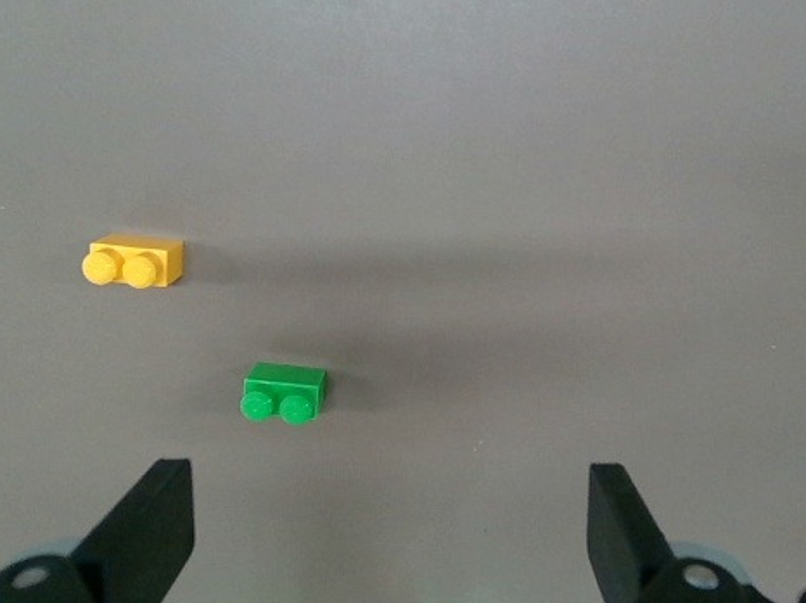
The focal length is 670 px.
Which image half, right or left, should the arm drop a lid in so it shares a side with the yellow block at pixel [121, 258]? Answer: left
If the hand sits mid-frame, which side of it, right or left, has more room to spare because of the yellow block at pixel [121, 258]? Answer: right
